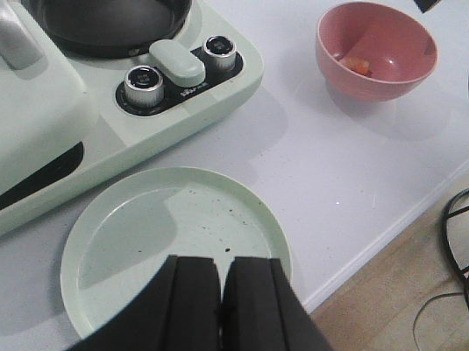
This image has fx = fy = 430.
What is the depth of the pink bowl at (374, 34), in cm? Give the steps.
True span: about 13.4 cm
Edge pixels: (316, 46), (436, 58)
Span in pixels = sqrt((436 - 316)^2 + (58 - 46)^2) = 121 px
Depth = focal length * true span / span in pixels = 430 * 13.4 / 121 = 47.6 cm
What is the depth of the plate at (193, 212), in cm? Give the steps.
True span: about 18.1 cm
Edge pixels: (60, 269), (268, 209)
Span in pixels = sqrt((268 - 60)^2 + (269 - 209)^2) = 216 px
Depth = focal length * true span / span in pixels = 430 * 18.1 / 216 = 36.0 cm
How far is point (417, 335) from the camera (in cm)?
116.7
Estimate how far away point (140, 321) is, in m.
0.082
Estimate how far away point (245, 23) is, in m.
0.563
